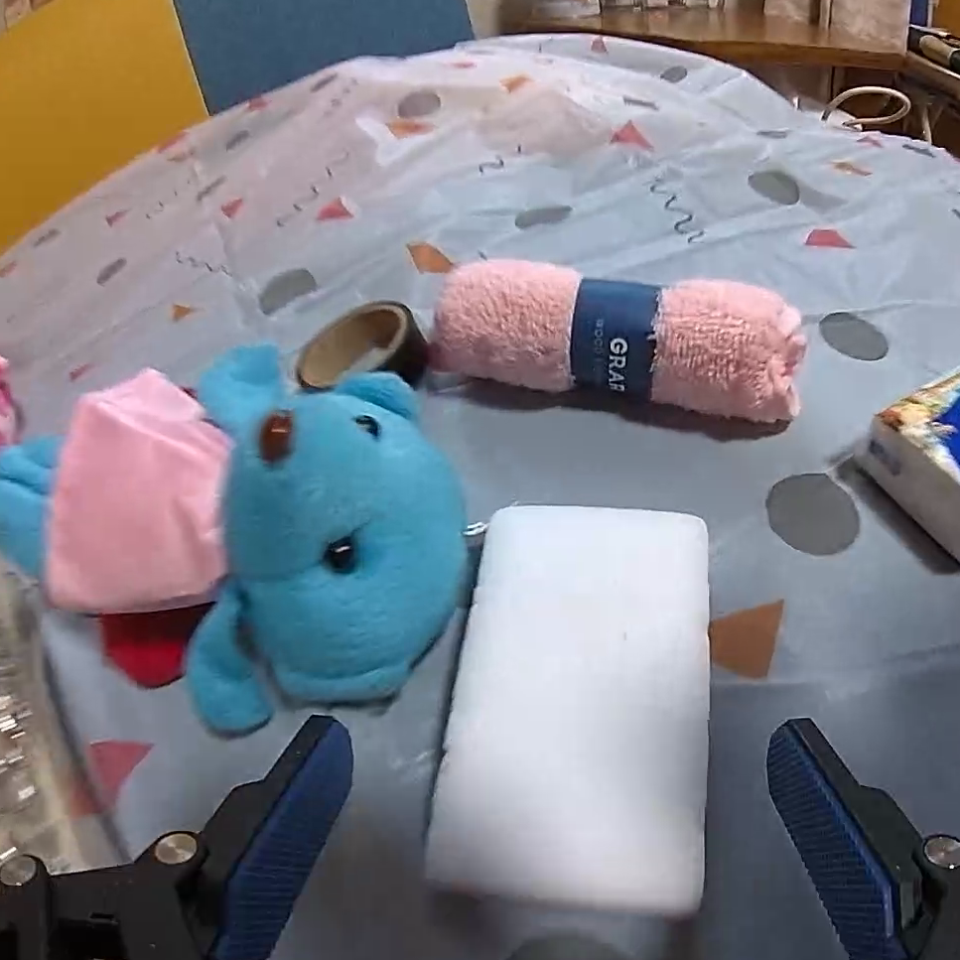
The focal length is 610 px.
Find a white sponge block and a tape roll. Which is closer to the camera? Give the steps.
White sponge block: pixel (579, 707), depth ≈ 12.6 cm
Tape roll: pixel (360, 344), depth ≈ 21.2 cm
Depths: 12.6 < 21.2
Closer to the camera: white sponge block
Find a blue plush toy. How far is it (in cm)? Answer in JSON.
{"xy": [336, 548], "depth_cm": 12.1}
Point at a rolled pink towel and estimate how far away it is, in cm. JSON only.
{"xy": [614, 344], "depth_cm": 17.7}
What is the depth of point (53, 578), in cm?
11.5
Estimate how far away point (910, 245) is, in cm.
25.7
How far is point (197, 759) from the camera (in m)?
0.139
